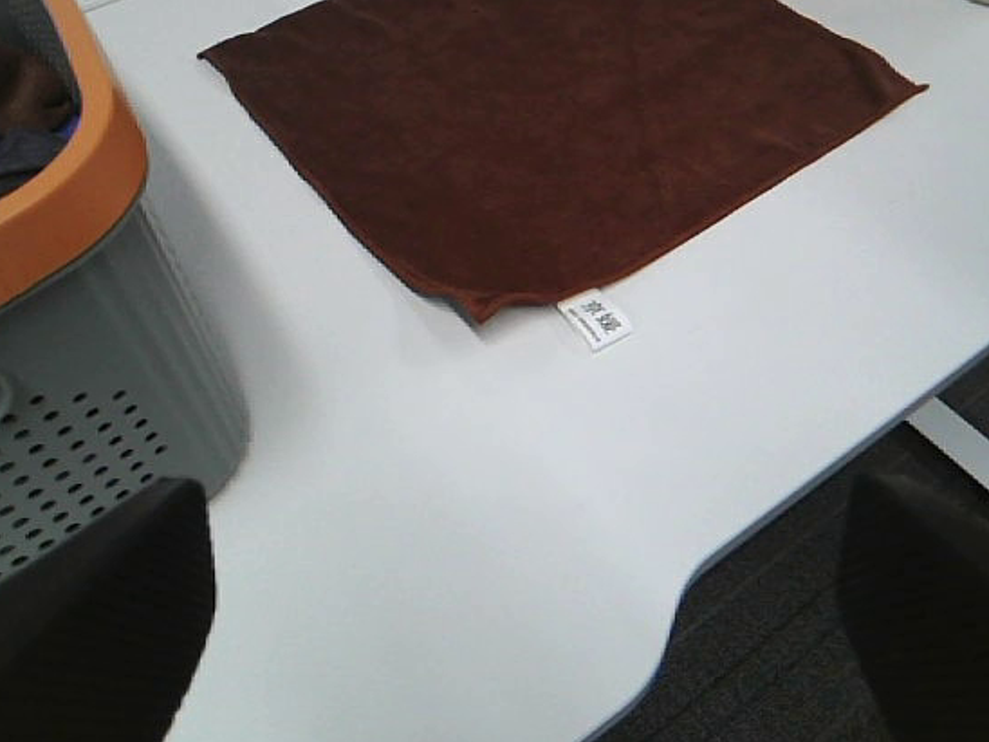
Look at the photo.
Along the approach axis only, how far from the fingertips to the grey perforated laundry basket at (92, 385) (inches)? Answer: Roughly 6.8 in ahead of the tips.
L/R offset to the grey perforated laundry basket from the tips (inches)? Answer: Something like 5.6 in to the left.
